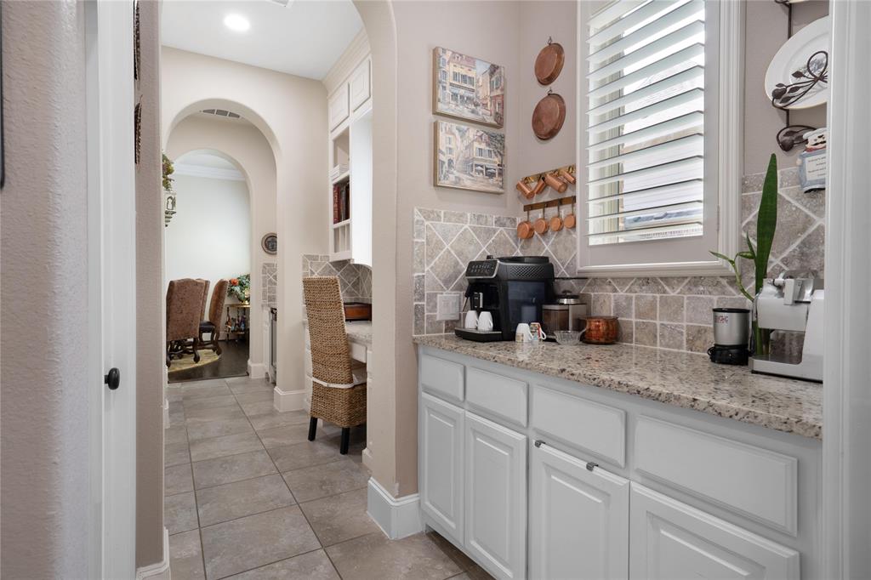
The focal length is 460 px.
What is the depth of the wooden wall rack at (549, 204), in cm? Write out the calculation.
Edge pixels: (523, 209), (576, 199)
True span: about 26.3 cm
Span in pixels = sqrt((576 - 523)^2 + (209 - 199)^2) = 54 px
Distance = focal length * true span / span in pixels = 460 * 26.3 / 54 = 224.0 cm
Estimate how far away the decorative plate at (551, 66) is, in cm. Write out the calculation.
Edge pixels: (557, 42), (540, 84)
True span: about 21.8 cm
Span in pixels = sqrt((557 - 540)^2 + (84 - 42)^2) = 45 px
Distance = focal length * true span / span in pixels = 460 * 21.8 / 45 = 222.8 cm
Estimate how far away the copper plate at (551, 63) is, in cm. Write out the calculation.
Edge pixels: (558, 43), (540, 84)
True span: about 21.9 cm
Span in pixels = sqrt((558 - 540)^2 + (84 - 43)^2) = 45 px
Distance = focal length * true span / span in pixels = 460 * 21.9 / 45 = 223.9 cm
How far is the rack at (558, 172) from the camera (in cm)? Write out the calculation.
Edge pixels: (519, 180), (576, 180)
True span: about 27.3 cm
Span in pixels = 576 - 519 = 57 px
Distance = focal length * true span / span in pixels = 460 * 27.3 / 57 = 220.3 cm
